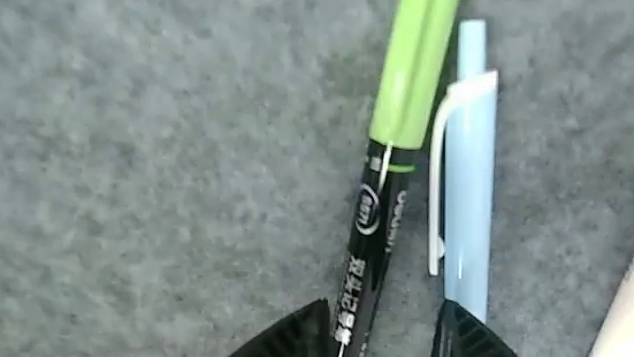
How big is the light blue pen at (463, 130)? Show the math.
Real size ≈ 6.8 cm
Opposite edges: (456, 301), (468, 21)
Size in the image = √((468 - 456)² + (301 - 21)²) = 280 px
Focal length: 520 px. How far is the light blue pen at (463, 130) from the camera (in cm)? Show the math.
Depth = focal length × real size / size in the image = 520 × 6.8 / 280 = 12.6 cm
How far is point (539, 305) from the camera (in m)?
0.15
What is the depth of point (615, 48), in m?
0.12
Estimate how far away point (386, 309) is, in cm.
14.2
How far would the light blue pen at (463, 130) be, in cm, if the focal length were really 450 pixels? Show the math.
Depth = focal length × real size / size in the image = 450 × 6.8 / 280 = 10.9 cm
